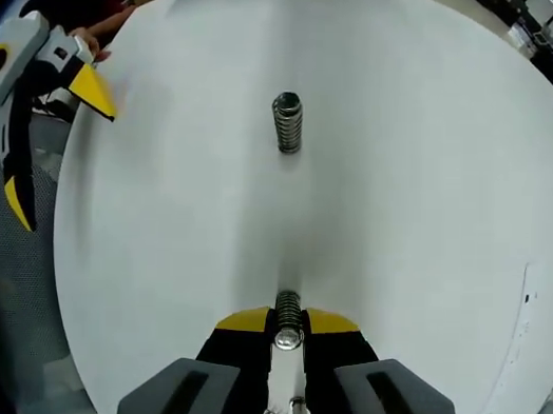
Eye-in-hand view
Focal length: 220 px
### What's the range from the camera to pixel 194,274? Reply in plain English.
The depth is 5.9in.

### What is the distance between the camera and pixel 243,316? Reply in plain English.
Its depth is about 3.6in.

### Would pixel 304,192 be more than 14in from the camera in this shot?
no

